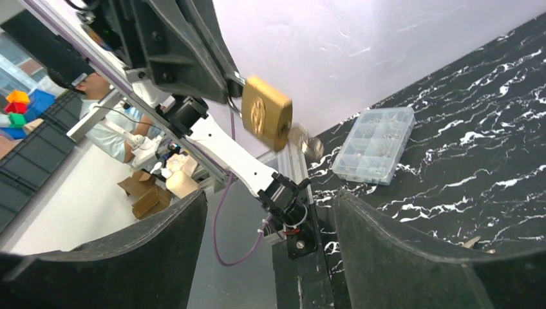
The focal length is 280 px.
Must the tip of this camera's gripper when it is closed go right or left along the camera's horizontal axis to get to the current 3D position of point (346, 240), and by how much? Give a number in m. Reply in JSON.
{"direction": "right", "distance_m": 0.039}

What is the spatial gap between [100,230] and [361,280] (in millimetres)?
2657

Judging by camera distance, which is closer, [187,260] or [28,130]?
[187,260]

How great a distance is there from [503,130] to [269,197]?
1.536 ft

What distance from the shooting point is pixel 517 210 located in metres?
0.43

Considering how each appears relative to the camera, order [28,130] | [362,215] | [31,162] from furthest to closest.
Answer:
[28,130] → [31,162] → [362,215]

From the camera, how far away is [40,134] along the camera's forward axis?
2174mm

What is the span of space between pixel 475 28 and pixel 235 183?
79.4cm

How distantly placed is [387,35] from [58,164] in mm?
2506

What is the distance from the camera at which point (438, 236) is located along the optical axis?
47.0 centimetres

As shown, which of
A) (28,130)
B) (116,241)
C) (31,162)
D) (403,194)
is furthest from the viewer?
(28,130)

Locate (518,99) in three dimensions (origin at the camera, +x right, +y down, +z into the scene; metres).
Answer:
(0.489, -0.115, 0.550)

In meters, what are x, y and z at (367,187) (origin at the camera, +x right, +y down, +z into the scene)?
(0.210, 0.066, 0.620)

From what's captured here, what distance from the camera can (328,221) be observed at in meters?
0.62

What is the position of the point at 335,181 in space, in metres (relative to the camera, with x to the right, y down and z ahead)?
(0.151, 0.060, 0.686)

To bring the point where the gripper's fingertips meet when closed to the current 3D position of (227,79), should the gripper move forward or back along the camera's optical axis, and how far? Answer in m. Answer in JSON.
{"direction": "forward", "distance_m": 0.030}

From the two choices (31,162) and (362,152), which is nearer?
(362,152)

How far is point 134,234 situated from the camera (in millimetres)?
84

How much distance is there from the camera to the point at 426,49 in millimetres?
737

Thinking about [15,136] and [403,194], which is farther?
[15,136]

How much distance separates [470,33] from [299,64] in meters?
0.45

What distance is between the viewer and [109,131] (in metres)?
1.37

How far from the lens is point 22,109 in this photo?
228.6 centimetres

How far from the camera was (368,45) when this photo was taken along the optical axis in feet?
2.38

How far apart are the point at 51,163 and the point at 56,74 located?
1747 mm

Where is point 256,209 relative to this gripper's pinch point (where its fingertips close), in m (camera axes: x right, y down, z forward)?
(-0.040, 0.129, 0.636)

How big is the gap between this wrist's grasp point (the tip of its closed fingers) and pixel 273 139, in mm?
31
